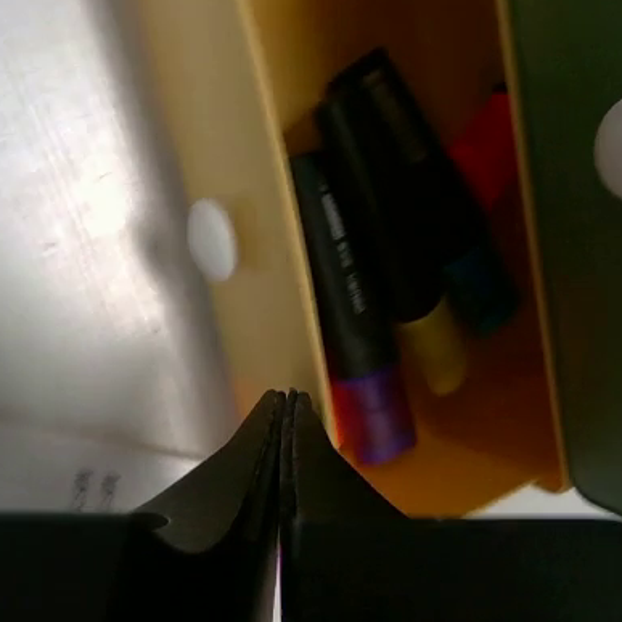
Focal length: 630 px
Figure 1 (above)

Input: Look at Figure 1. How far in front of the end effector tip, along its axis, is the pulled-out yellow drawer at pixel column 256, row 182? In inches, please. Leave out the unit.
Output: 1.5
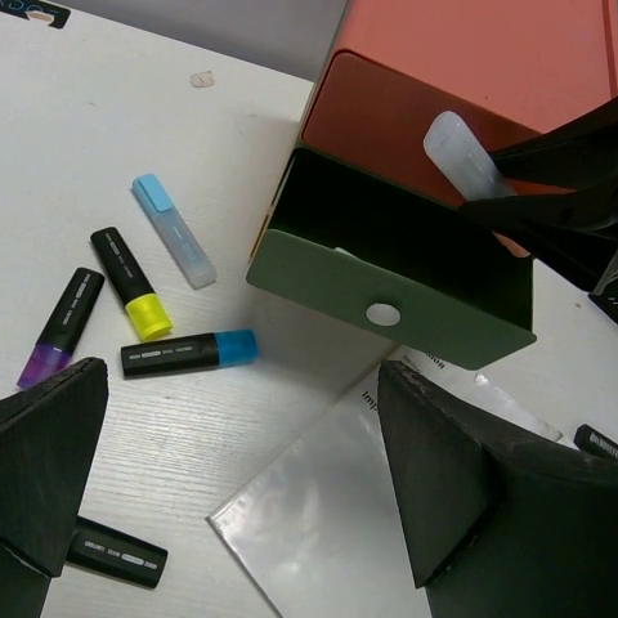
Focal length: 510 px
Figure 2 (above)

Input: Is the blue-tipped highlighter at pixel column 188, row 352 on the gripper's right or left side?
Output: left
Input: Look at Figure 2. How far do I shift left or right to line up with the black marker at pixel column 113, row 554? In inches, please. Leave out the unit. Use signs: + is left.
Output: 3.4
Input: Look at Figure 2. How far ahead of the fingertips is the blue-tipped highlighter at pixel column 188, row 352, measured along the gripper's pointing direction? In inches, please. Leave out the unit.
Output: 5.6
